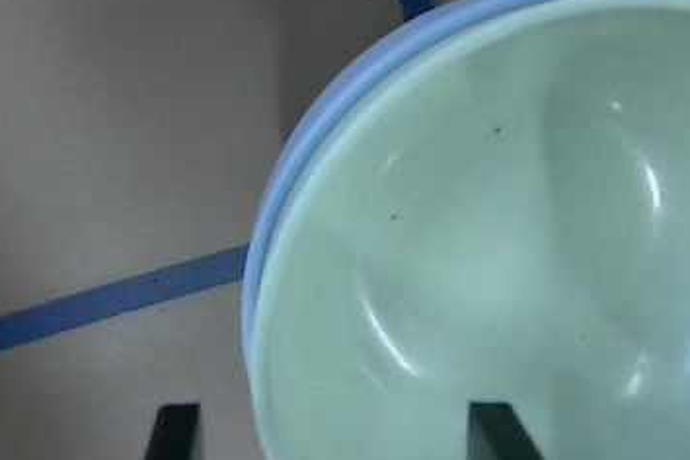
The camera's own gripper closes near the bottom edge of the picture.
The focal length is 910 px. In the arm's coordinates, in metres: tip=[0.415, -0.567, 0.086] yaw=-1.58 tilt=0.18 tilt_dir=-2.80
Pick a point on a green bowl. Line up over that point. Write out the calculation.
Green bowl: pixel (603, 217)
Where the gripper would land: (292, 252)
Error right in the image ≈ 0.078 m
Error up in the image ≈ 0.015 m
Image right, in the arm's axes = (cos(yaw), sin(yaw)) = (cos(-1.58), sin(-1.58)) = (-0.009, -1.000)
Image up, in the arm's axes = (-sin(yaw), cos(yaw)) = (1.000, -0.009)
Move = error right * image right + error up * image up = 0.078 * (-0.009, -1.000) + 0.015 * (1.000, -0.009) = (0.014, -0.078) m
Goal = tip + move = (0.415, -0.567) + (0.014, -0.078) = (0.429, -0.645) m
Distance to move = sqrt(0.014^2 + (-0.078)^2) = 0.079 m
Lined up to begin with (within 0.02 m)? 0.079 >= 0.02, so no
